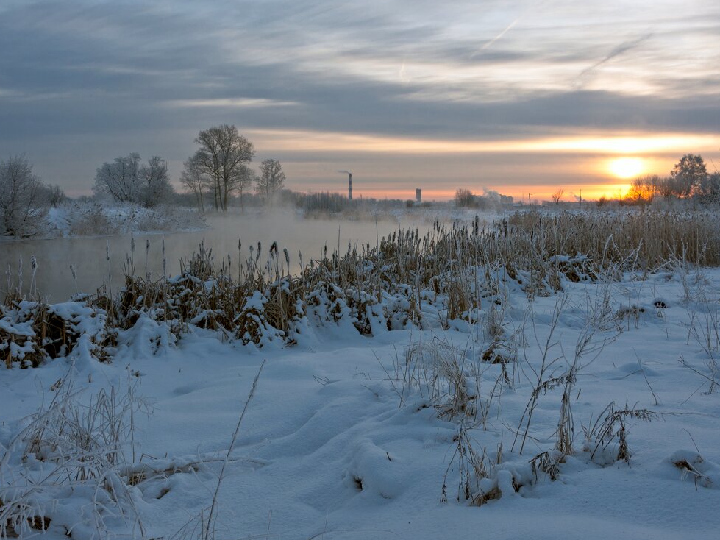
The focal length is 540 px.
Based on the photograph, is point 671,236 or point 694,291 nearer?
point 694,291

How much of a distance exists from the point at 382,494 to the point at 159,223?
30.8m

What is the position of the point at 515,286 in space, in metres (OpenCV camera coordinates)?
(2.26, 0.24, 7.90)

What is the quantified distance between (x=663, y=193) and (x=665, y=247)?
28.2 metres

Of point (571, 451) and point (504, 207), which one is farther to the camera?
point (504, 207)

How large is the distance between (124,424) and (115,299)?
3.27 m

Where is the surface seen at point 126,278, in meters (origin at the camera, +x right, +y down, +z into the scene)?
(-2.50, 0.09, 5.82)

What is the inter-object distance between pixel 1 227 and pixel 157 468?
2414cm

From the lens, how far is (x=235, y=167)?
40803mm

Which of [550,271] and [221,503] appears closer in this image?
[221,503]

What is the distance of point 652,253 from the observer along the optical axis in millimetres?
10634

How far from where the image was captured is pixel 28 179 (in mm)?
22335

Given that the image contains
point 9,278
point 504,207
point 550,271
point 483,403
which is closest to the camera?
point 483,403

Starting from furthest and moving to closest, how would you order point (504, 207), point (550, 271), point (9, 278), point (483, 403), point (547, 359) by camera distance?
point (504, 207) → point (550, 271) → point (9, 278) → point (547, 359) → point (483, 403)

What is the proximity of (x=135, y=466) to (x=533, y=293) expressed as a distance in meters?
5.16

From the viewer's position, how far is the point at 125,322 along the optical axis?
5.44 meters

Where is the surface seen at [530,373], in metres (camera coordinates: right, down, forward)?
(1.19, 0.72, 3.80)

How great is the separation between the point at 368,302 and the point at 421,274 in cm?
192

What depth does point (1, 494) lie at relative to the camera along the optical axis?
2026 millimetres

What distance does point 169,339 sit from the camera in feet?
16.6

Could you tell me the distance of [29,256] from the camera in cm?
1736

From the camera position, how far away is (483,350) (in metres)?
4.32

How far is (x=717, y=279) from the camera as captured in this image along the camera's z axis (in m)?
8.65
